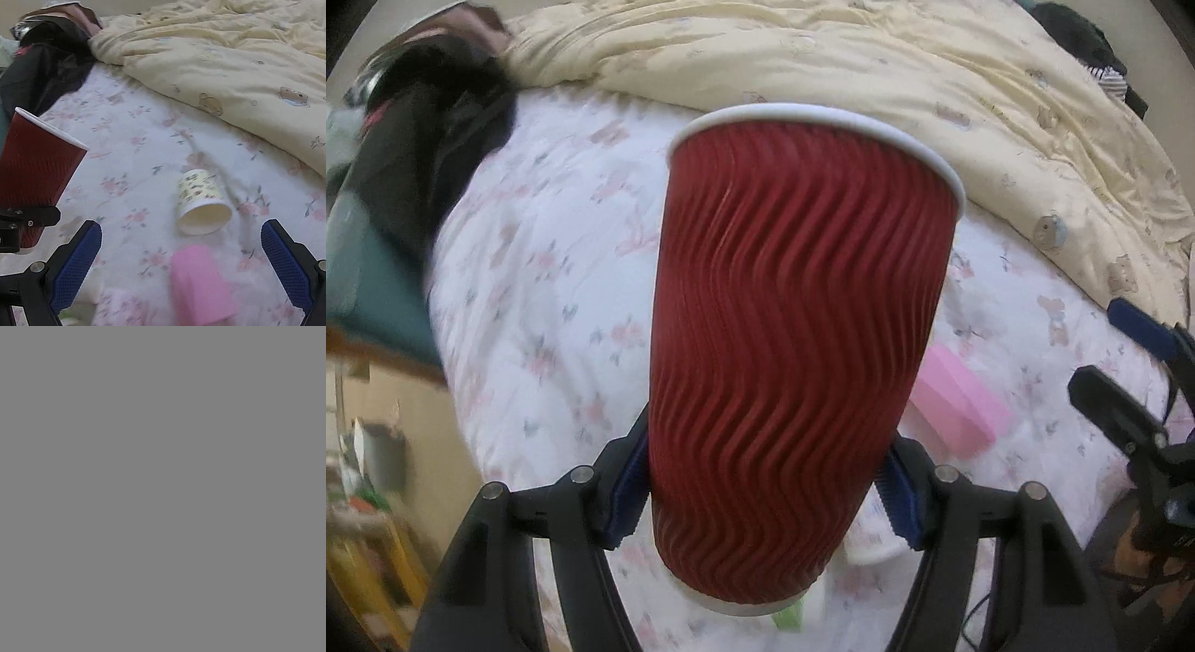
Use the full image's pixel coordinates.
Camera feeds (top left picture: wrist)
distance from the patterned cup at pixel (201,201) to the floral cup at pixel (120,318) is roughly 17.1 cm
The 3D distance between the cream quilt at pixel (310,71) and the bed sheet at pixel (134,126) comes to 39.3 cm.
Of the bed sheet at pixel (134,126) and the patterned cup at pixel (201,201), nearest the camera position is the patterned cup.
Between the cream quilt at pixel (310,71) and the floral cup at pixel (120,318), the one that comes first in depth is the floral cup.
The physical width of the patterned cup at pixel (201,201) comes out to 6.7 cm.
